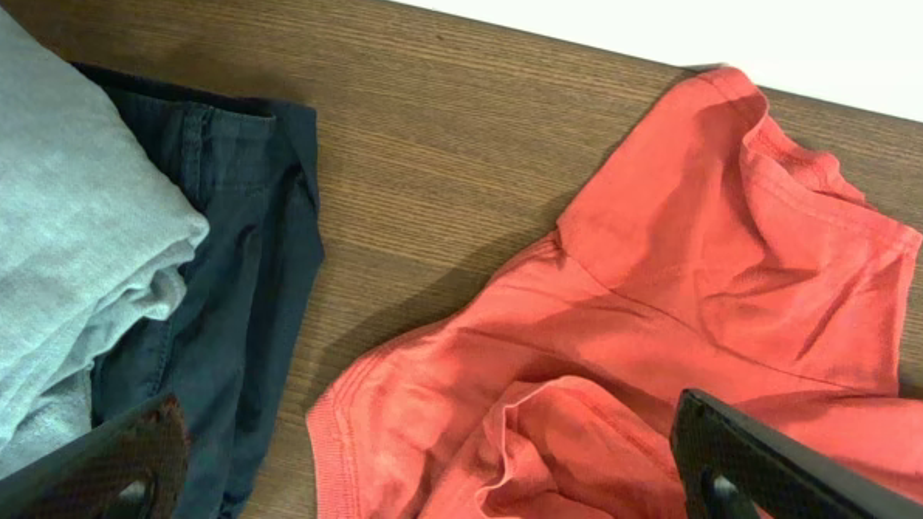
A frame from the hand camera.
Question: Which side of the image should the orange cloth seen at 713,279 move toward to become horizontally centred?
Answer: Left.

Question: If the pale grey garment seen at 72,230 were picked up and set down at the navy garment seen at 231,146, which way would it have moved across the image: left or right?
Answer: Right.

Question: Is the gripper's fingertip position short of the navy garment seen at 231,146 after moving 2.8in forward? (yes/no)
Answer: Yes.

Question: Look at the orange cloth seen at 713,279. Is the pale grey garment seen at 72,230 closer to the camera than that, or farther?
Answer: Closer.

